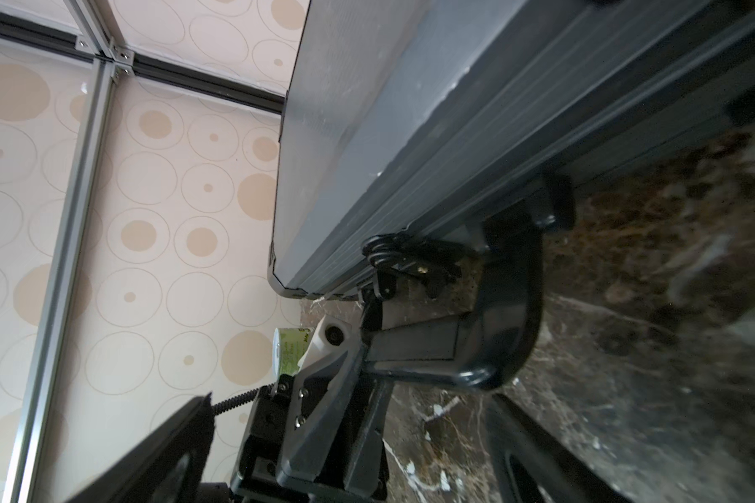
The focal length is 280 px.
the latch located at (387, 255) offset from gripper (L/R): Right 2 cm.
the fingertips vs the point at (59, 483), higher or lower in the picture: Higher.
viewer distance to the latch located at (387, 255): 13 cm.
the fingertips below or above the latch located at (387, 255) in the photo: Below.
